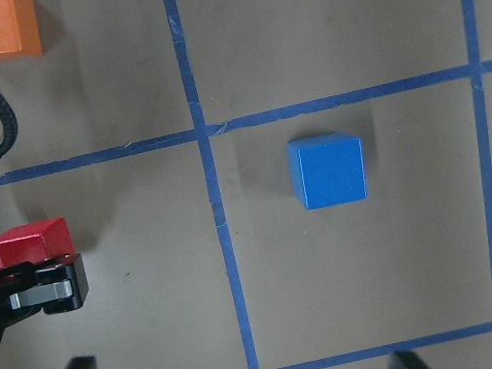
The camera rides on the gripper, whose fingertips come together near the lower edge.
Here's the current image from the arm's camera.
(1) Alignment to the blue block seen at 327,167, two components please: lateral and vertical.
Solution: 0.082 m to the right and 0.052 m up, then it's aligned.
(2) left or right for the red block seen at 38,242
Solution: Left, that's it.
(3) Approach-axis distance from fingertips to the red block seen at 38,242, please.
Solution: 0.201 m along the approach axis.
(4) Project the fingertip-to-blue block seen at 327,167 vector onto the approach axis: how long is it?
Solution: Roughly 0.215 m ahead of the tips.
